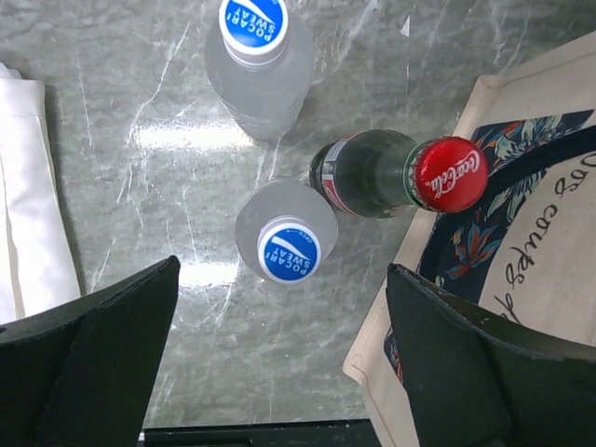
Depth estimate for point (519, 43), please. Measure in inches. 14.3 inches
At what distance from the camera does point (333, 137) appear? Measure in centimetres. 36.6 centimetres
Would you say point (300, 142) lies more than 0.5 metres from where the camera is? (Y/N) N
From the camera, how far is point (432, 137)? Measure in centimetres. 37.1 centimetres
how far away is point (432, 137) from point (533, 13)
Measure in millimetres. 155 millimetres
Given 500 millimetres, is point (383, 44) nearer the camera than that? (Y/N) Y
